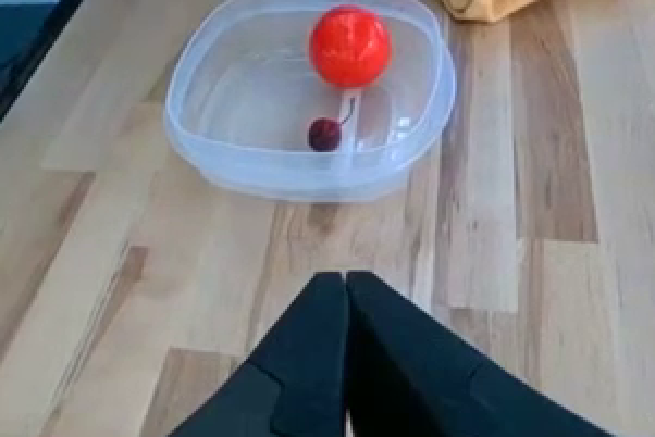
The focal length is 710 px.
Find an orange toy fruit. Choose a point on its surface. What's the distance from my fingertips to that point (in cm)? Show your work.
Where the fingertips would meet: pixel (349, 300), depth ≈ 10.9 cm
Orange toy fruit: pixel (349, 44), depth ≈ 45.6 cm
Ahead = object depth - fingertip depth = 45.6 - 10.9 = 34.7 cm
Right of the fingertips ≈ 3.3 cm
Down from the fingertips ≈ -10.6 cm
Straight-line distance = √(ahead² + right² + down²) = √(34.7² + 3.3² + (-10.6)²) = 36.4 cm
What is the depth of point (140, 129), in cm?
50.1
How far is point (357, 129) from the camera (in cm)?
47.0
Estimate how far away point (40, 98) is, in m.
0.536
